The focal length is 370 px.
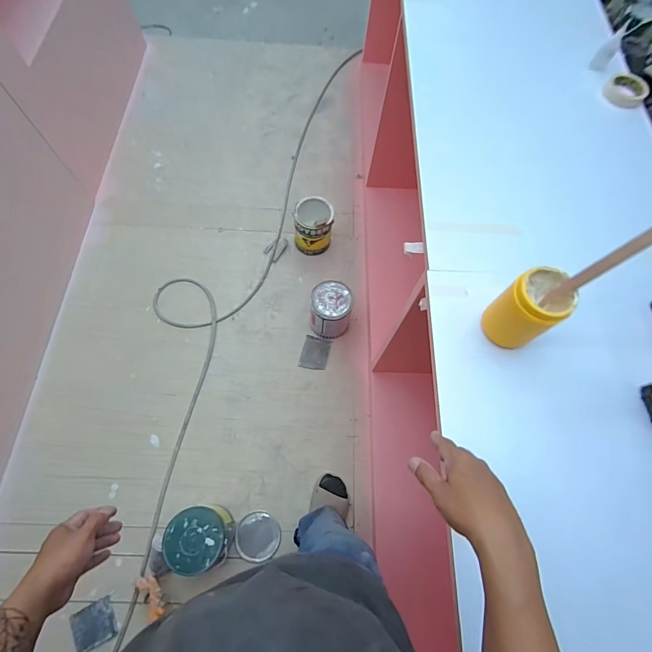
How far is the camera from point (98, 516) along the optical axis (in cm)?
56.0

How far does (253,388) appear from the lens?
142.8 cm

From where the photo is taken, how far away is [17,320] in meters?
1.334

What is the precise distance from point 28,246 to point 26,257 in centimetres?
4.9

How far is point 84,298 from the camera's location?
1503 mm

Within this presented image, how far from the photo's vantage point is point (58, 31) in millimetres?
1489

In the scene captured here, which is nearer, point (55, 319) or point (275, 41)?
point (55, 319)

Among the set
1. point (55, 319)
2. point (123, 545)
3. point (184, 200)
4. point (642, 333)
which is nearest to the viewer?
point (642, 333)

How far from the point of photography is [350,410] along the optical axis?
1.397 m

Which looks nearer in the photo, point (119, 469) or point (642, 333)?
point (642, 333)

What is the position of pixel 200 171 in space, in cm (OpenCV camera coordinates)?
(-61.8, -75.9, 182.4)

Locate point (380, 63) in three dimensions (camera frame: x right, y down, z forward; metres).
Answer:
(0.275, -1.327, 1.878)

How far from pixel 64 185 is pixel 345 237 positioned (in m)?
1.191

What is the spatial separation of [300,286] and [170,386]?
25.58 inches

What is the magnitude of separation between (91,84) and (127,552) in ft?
6.374

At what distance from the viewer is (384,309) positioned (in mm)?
1493

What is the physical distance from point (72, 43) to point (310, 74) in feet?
3.693

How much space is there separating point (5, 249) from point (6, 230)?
2.44 inches

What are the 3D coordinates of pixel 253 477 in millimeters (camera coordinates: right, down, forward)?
(-257, 540, 1322)

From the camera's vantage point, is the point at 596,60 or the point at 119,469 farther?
the point at 119,469

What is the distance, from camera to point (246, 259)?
162.7cm

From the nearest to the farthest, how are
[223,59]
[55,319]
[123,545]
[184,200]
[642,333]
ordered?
1. [642,333]
2. [123,545]
3. [55,319]
4. [184,200]
5. [223,59]

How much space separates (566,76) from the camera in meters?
1.012
